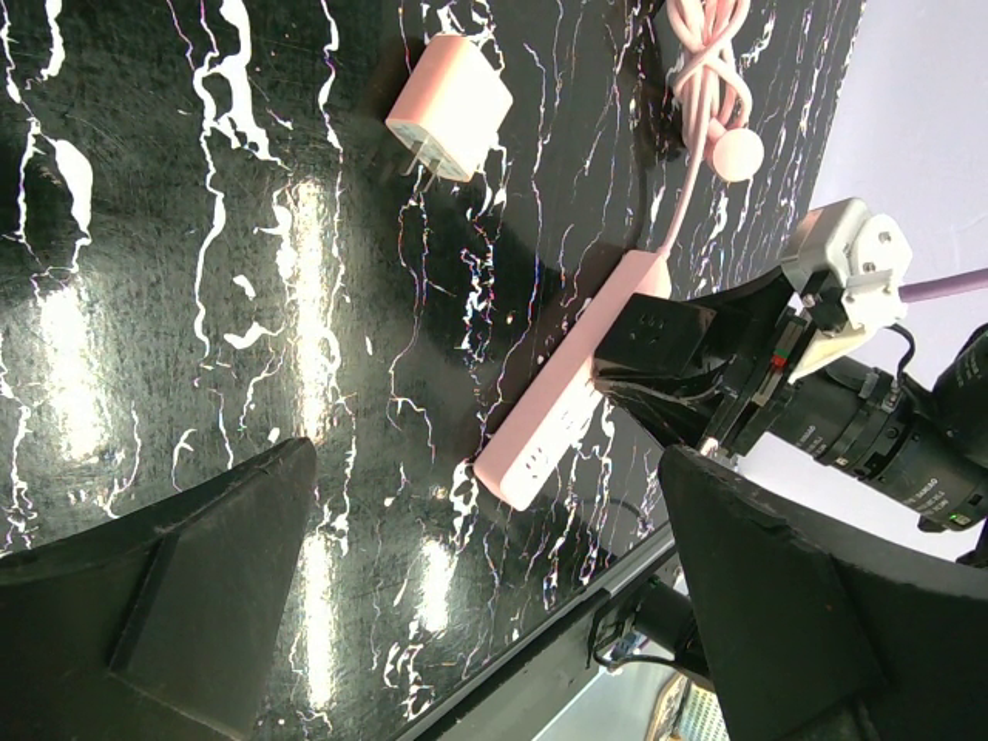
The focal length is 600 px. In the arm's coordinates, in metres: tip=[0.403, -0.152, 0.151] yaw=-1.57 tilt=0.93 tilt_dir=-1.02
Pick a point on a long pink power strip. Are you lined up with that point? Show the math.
Long pink power strip: pixel (544, 425)
Spot straight below the gripper: (224, 323)
Offset right in the image ~ 0.177 m
Offset up in the image ~ -0.108 m
Image right, in the arm's axes = (cos(yaw), sin(yaw)) = (cos(-1.57), sin(-1.57)) = (0.001, -1.000)
Image up, in the arm's axes = (-sin(yaw), cos(yaw)) = (1.000, 0.001)
Move = offset right * image right + offset up * image up = 0.177 * (0.001, -1.000) + (-0.108) * (1.000, 0.001) = (-0.108, -0.177) m
New position = tip + move = (0.403, -0.152) + (-0.108, -0.177) = (0.295, -0.329) m
Length of the move = sqrt((-0.108)**2 + (-0.177)**2) = 0.207 m
Lined up (within 0.02 m)? 0.207 >= 0.02, so no
